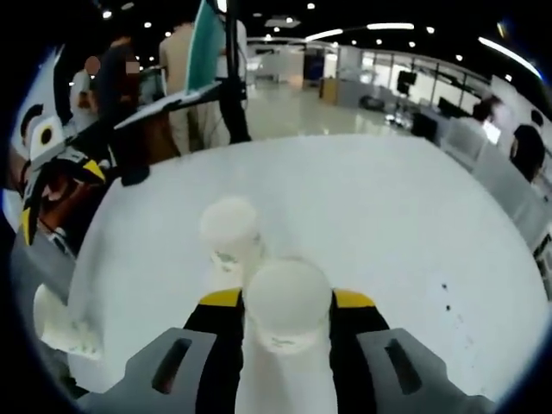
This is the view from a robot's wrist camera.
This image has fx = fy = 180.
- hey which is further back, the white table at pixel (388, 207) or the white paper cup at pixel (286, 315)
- the white table
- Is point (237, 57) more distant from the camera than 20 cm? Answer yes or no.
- yes
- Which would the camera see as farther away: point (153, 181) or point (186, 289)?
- point (153, 181)
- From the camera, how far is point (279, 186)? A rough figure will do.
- about 33 cm
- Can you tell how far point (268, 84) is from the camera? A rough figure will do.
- about 477 cm
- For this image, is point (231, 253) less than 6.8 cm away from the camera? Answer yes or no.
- no
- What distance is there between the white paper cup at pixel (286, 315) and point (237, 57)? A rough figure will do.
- about 58 cm
